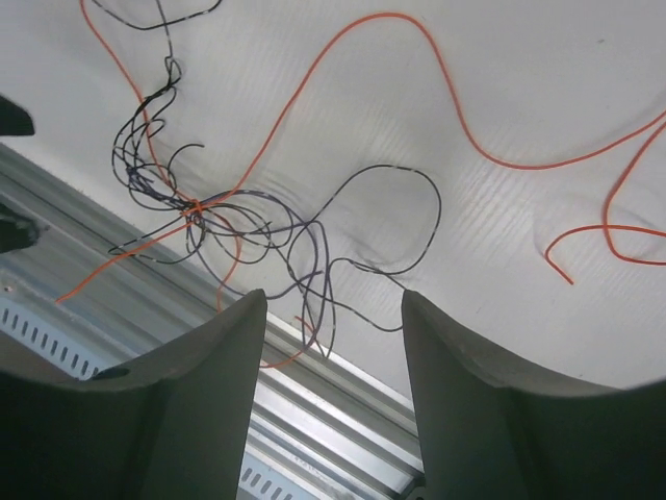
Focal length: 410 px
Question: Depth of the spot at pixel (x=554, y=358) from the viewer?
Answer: 279mm

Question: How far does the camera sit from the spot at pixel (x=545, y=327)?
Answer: 275mm

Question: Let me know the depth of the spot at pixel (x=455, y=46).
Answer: 244mm

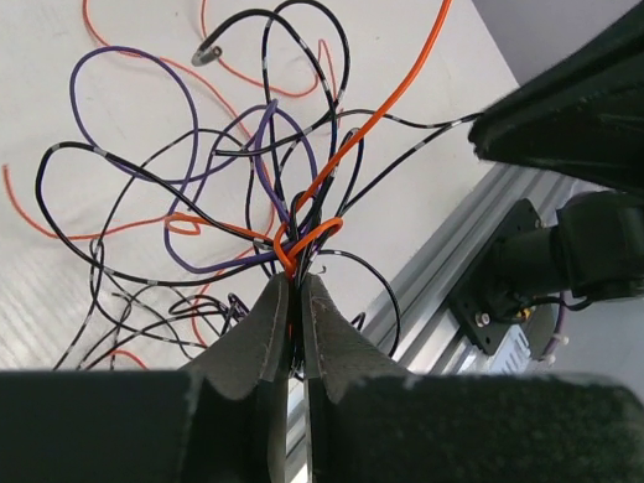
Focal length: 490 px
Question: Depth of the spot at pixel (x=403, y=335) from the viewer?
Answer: 403mm

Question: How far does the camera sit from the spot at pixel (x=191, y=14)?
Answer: 344mm

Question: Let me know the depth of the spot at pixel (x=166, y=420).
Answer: 32mm

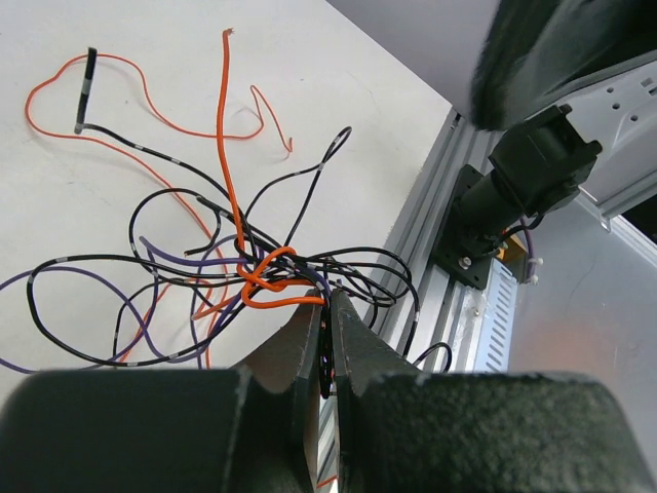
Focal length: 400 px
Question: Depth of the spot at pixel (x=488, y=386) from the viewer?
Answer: 32mm

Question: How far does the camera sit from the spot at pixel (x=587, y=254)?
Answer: 609mm

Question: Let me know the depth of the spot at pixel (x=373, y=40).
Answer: 635mm

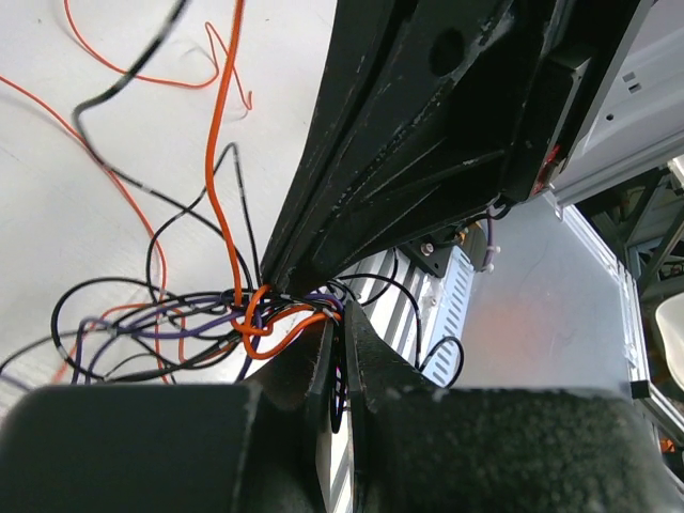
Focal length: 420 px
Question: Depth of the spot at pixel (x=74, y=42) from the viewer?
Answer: 284mm

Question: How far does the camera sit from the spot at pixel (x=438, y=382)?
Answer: 392mm

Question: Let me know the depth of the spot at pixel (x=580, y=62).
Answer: 101mm

